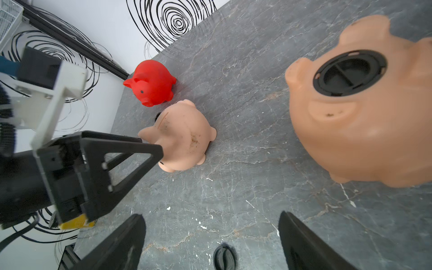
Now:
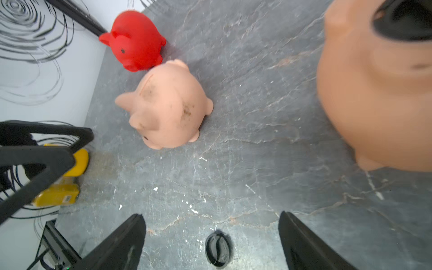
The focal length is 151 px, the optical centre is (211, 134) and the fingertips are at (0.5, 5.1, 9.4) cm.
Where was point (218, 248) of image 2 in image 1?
[225, 260]
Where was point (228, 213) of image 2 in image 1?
[232, 227]
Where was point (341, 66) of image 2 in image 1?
[298, 109]
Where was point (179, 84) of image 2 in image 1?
[188, 119]
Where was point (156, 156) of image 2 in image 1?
[168, 179]
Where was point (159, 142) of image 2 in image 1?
[172, 166]
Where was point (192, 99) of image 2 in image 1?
[199, 129]
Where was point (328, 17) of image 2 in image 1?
[287, 77]
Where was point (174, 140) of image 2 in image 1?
[184, 164]
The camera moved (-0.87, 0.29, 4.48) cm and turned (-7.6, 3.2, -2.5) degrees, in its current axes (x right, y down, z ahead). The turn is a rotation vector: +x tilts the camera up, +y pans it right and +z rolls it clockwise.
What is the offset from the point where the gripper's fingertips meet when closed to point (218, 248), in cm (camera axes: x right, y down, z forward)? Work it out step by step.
Match in image 1: (225, 260)
Lens distortion: small
Without the rotation = (225, 260) rotated by (7.6, -3.2, 2.5) degrees = (211, 229)
Disparity in y = 229 − 248 = -19 px
Pixels from centre = 229 − 134 = 95 px
Depth = (focal length × move down − pixels from centre × move ahead) / disparity = (151 × 0.29 − 95 × 4.48) / (-19) = (43.79 − 425.6) / (-19) = -381.81 / (-19) = 20.1 cm
Right of the camera ≈ 1.0 cm
Down from the camera ≈ 14.2 cm
Offset = (right, down, depth) − fingertips = (1.0, 14.2, 20.1) − (0.5, 5.1, 9.4) = (0.5, 9.1, 10.7) cm
Would closing now pinch that exact spot? no
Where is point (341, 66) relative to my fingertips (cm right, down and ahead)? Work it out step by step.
Match in image 1: (298, 109)
Lens distortion: small
Without the rotation = (298, 109) rotated by (7.6, -3.2, 2.5) degrees = (291, 93)
Disparity in x = 291 − 341 = -50 px
Pixels from centre = 291 − 211 = 80 px
Depth = (focal length × move right − pixels from centre × move ahead) / disparity = (151 × (-0.87) − 80 × 4.48) / (-50) = (-131.37 − 358.4) / (-50) = -489.77 / (-50) = 9.8 cm
Right of the camera ≈ 8.4 cm
Down from the camera ≈ -4.1 cm
Offset = (right, down, depth) − fingertips = (8.4, -4.1, 9.8) − (0.5, 5.1, 9.4) = (7.9, -9.2, 0.4) cm
Would closing now pinch that exact spot? no
